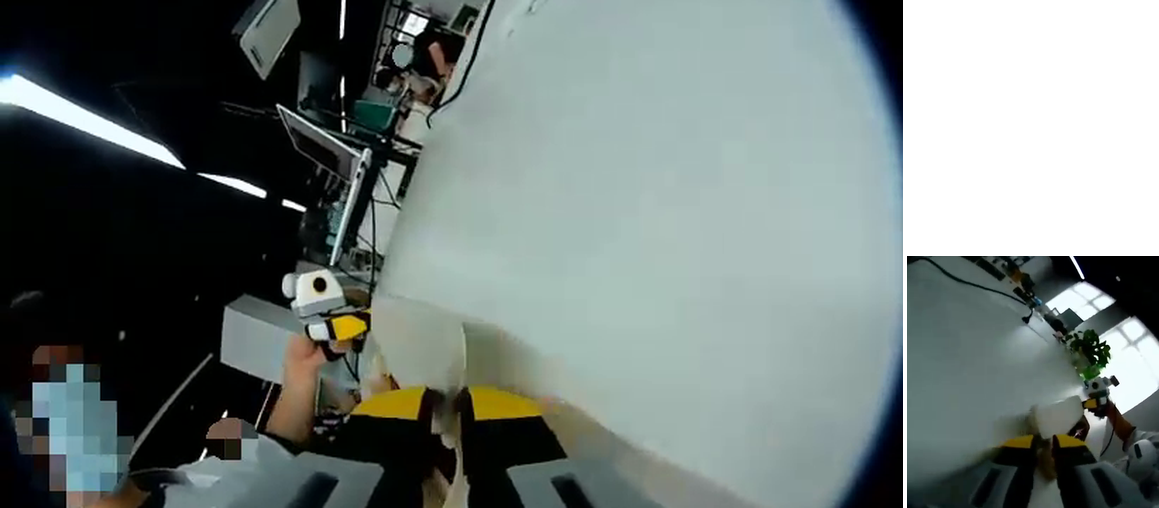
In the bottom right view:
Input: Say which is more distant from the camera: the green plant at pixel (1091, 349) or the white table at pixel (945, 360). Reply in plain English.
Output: Comparing the white table at pixel (945, 360) and the green plant at pixel (1091, 349), the more distant object is the green plant.
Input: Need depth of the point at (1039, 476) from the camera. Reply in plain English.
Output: The range from the camera to the point at (1039, 476) is 117 millimetres.
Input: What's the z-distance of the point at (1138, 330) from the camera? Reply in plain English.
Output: From the lens, the point at (1138, 330) is about 1779 millimetres away.
